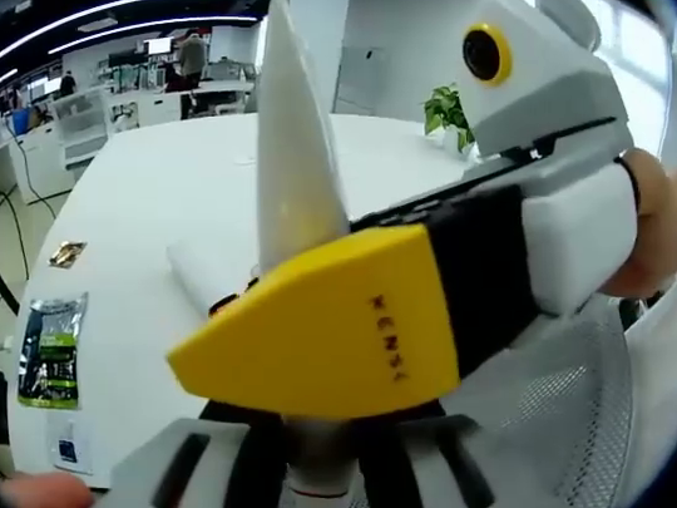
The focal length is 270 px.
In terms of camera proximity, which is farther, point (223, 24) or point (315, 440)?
point (223, 24)

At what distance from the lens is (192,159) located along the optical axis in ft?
1.839

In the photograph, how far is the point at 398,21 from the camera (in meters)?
2.165

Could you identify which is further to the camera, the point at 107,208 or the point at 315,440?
the point at 107,208

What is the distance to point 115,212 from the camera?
0.356 metres

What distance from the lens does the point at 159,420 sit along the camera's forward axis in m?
0.160

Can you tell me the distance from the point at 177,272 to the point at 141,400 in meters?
0.155

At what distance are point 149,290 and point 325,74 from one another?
3069 millimetres

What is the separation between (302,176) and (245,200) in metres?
0.439

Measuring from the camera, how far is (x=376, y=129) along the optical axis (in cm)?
108.5

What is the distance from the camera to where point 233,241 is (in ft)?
1.191

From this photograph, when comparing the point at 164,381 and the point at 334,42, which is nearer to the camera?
the point at 164,381

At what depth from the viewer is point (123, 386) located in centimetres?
16.8

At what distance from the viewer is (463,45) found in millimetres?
77

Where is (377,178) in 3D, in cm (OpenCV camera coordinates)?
(9.8, -18.3, 62.7)

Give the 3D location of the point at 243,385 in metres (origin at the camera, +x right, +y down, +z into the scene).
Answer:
(-0.015, 0.022, 0.037)

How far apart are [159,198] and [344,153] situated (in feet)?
1.708
